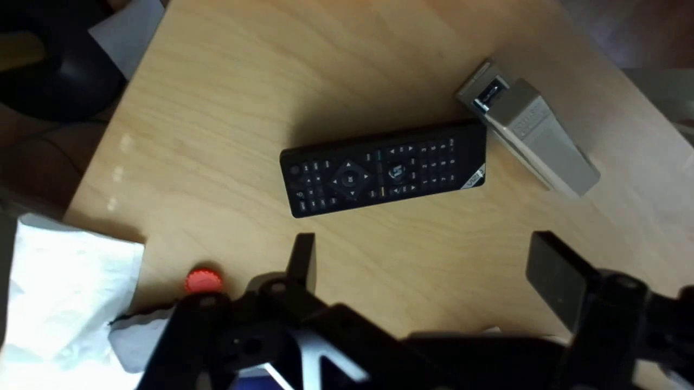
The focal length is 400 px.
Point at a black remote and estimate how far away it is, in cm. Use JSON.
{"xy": [385, 168], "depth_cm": 29.8}
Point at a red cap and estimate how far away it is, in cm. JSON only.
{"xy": [203, 282], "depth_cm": 35.6}
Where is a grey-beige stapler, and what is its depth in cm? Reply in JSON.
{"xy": [542, 136], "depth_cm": 28.0}
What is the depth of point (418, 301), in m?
0.41
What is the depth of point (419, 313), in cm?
41.4
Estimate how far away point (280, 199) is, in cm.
33.5
